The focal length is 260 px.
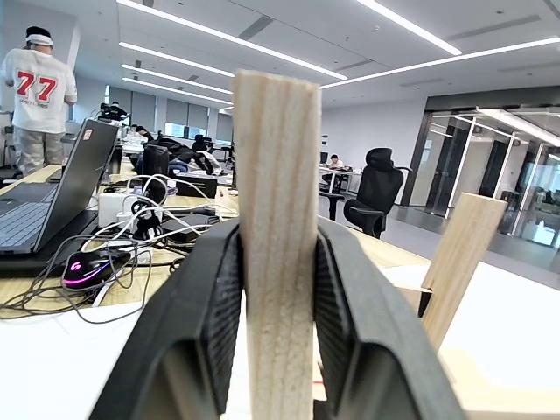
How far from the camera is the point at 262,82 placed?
68 mm

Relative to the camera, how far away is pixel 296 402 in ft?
0.305

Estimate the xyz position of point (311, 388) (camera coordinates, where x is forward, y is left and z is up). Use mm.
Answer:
(91, -11, -59)

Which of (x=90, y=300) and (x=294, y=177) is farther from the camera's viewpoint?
(x=90, y=300)

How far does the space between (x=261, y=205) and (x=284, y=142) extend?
0.018 m

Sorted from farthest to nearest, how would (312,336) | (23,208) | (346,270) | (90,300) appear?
(23,208) > (90,300) > (312,336) > (346,270)

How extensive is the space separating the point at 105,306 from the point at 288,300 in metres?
0.416

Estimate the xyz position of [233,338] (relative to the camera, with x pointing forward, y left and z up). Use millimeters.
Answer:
(72, 12, -33)

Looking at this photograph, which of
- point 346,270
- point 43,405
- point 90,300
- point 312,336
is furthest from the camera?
point 90,300

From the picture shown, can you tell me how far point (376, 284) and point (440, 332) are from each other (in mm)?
239

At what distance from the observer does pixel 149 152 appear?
0.965 metres

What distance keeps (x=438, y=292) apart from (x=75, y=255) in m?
0.513

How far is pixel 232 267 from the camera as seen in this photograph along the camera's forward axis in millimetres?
74

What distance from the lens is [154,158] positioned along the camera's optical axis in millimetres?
961

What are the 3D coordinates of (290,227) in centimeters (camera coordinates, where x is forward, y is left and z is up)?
(7.6, -0.3, -0.3)

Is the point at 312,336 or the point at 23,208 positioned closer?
the point at 312,336

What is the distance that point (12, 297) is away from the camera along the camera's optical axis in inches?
14.81

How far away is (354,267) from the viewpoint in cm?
6.5

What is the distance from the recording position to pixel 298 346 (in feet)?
0.284

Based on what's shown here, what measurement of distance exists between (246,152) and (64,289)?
0.482 m

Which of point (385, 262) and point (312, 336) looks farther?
point (385, 262)

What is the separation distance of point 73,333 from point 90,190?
44.8 centimetres

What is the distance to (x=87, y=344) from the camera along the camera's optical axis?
31.9 cm
